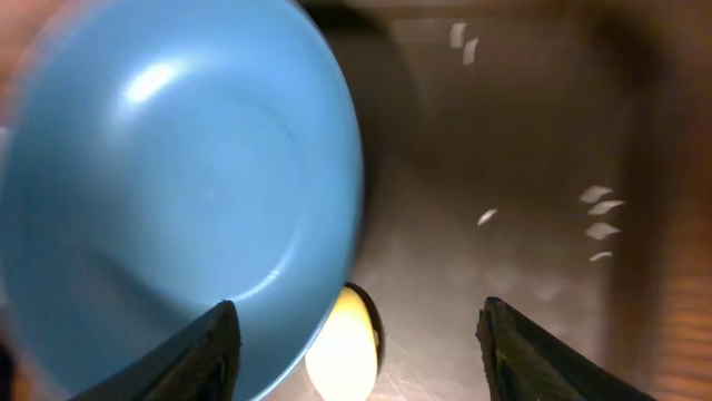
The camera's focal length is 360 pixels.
(1) What's the along-axis gap between the gripper tips and the light blue cup near 181,201 (millimeters)? A rough figure will do. Leave out the unit.
Solution: 113
